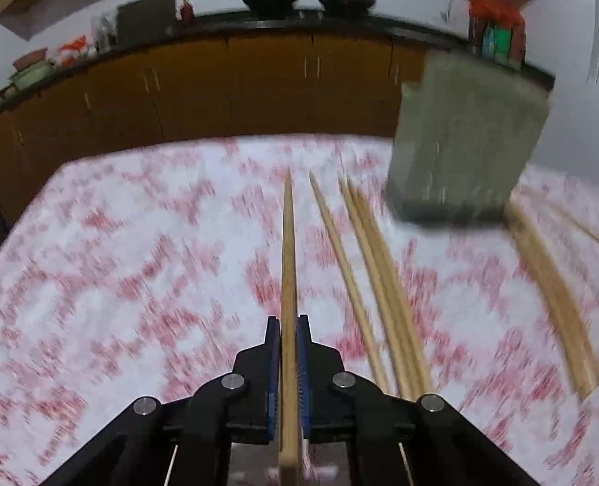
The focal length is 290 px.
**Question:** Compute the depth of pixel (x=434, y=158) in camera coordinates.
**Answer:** approximately 0.194 m

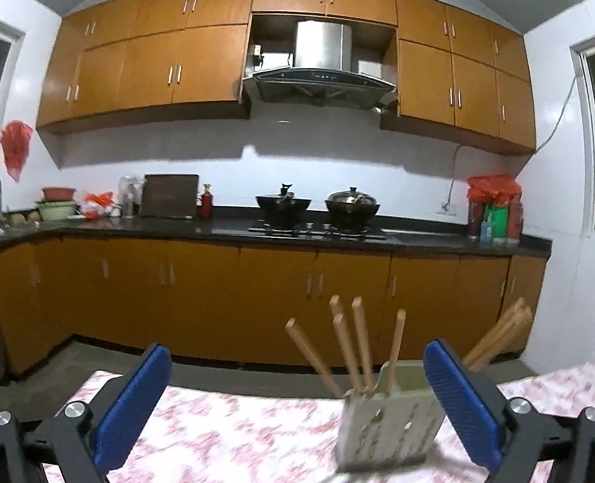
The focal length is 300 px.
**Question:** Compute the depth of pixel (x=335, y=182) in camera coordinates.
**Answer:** approximately 2.001 m

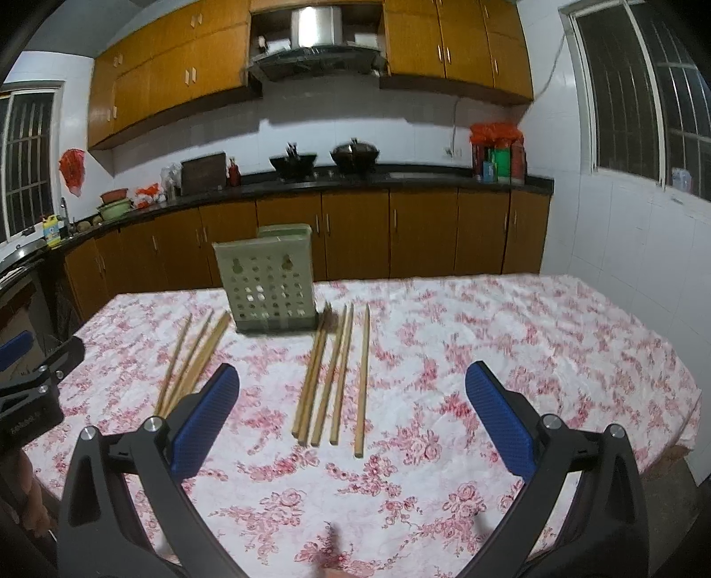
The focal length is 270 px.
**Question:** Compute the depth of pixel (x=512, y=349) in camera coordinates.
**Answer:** approximately 0.331 m

